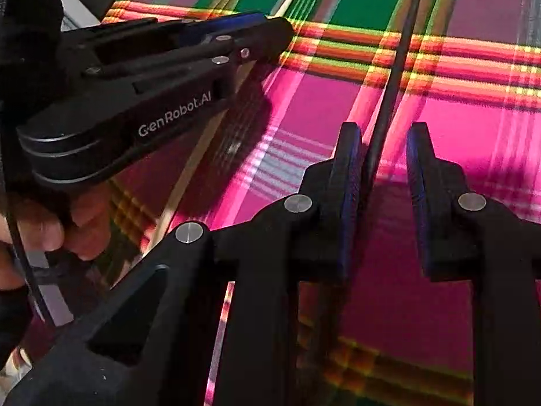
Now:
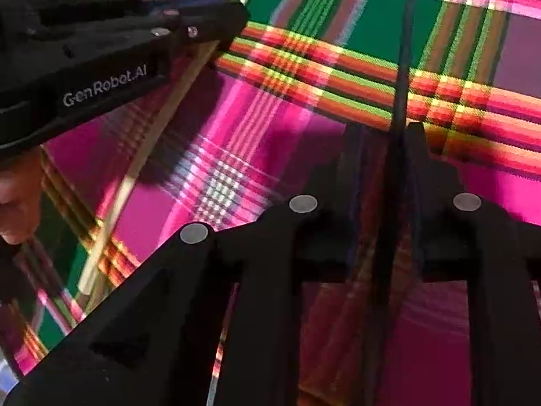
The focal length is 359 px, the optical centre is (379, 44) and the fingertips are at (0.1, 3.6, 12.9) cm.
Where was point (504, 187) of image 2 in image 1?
[457, 114]
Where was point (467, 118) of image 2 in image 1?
[425, 63]
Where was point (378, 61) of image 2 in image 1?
[355, 29]
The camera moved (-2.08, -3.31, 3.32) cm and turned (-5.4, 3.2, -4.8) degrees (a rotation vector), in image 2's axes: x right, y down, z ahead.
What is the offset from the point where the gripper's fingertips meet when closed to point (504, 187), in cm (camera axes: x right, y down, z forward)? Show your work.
Same point in image 1: (457, 114)
Lens distortion: too large to triangulate
Depth by eye ≈ 11.3 cm
Right of the camera ≈ 4.4 cm
Down from the camera ≈ 5.0 cm
From the fingertips = (right, down, depth) - fingertips = (4.4, 5.0, 11.3) - (0.1, 3.6, 12.9) = (4.3, 1.4, -1.6) cm
Between the fingers? maybe
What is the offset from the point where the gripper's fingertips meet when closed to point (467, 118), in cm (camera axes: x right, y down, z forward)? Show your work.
Same point in image 1: (425, 63)
Lens distortion: small
Corrected for the turn = (425, 63) rotated by (5.4, -3.2, 4.8) degrees = (404, 32)
Parallax in y = 32 - 118 = -86 px
Pixels from centre = 32 - 44 = -12 px
Depth = (focal length · move down - pixels from centre · move ahead) / parallax = (359 · (-3.31) - (-12) · 3.32) / (-86) = (-1188.29 - (-39.84)) / (-86) = -1148.45 / (-86) = 13.4 cm
Right of the camera ≈ 3.4 cm
Down from the camera ≈ 2.9 cm
From the fingertips = (right, down, depth) - fingertips = (3.4, 2.9, 13.4) - (0.1, 3.6, 12.9) = (3.3, -0.7, 0.5) cm
Between the fingers? maybe
